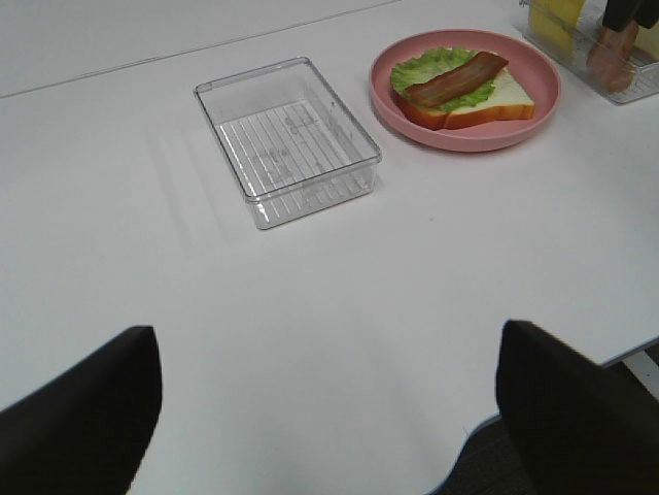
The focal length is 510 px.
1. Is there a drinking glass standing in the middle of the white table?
No, there is not.
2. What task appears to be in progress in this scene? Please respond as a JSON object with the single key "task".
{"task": "assembling a sandwich"}
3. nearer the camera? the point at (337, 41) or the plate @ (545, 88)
The plate @ (545, 88).
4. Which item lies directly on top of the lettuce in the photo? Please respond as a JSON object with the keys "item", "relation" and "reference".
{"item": "bacon strip", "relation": "on", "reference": "lettuce"}
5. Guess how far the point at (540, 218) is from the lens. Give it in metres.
0.47 meters.
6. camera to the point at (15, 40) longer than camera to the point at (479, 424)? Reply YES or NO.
YES.
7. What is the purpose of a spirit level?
A spirit level is used to check whether a surface is perfectly horizontal or vertical.
